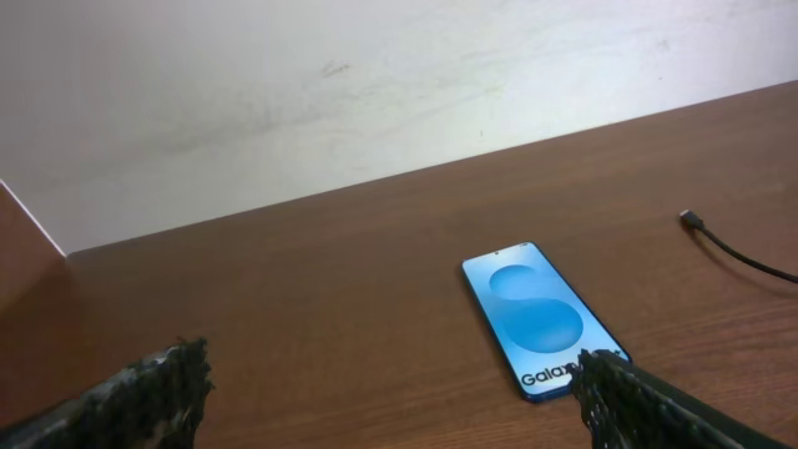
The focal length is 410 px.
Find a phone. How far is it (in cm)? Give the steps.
Position in the image: (544, 323)
Edges: (495, 337), (579, 297)
Span in the image = √((579 − 495)² + (337 − 297)²) = 93 px
Real span ≈ 7.6 cm
Depth = focal length × real span / span in the image = 410 × 7.6 / 93 = 33.5 cm
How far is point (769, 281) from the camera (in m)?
0.30
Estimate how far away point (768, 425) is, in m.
0.22
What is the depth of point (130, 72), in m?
0.54
